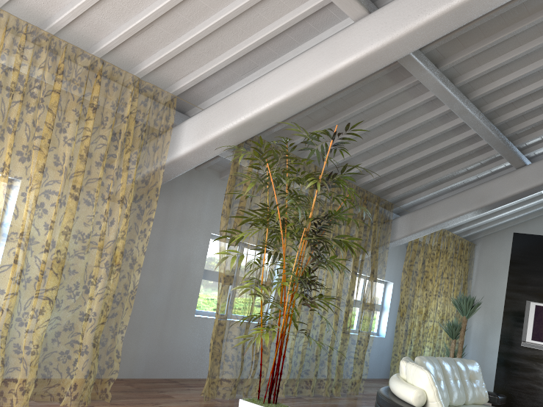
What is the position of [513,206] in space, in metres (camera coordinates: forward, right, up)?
(10.52, 3.93, -0.04)

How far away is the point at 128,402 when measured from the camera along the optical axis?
5412mm

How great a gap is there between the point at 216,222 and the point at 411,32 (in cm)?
356

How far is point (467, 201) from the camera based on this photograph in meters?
8.57

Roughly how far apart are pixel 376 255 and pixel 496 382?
638 cm

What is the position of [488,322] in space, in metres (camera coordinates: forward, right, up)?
(11.30, 3.76, -2.05)

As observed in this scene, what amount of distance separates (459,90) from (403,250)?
17.2ft

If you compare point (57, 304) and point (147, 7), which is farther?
point (57, 304)

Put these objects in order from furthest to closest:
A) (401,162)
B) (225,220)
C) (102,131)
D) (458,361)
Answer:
(225,220) → (102,131) → (401,162) → (458,361)

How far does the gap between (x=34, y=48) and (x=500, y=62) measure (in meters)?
6.78

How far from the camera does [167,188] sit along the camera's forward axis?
6.76 metres

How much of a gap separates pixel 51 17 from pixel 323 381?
27.5 ft

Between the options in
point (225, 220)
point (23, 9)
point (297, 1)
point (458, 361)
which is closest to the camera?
point (23, 9)

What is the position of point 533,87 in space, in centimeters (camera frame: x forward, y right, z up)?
(683, 277, 123)

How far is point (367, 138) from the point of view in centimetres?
729

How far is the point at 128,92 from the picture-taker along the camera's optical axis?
10166mm

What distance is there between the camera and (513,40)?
600 cm

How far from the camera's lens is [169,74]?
5479 millimetres

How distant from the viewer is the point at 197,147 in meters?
5.54

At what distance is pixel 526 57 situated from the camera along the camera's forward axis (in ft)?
20.7

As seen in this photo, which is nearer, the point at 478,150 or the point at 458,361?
the point at 458,361

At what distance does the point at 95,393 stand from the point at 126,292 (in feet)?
4.70

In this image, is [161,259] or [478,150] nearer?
[161,259]
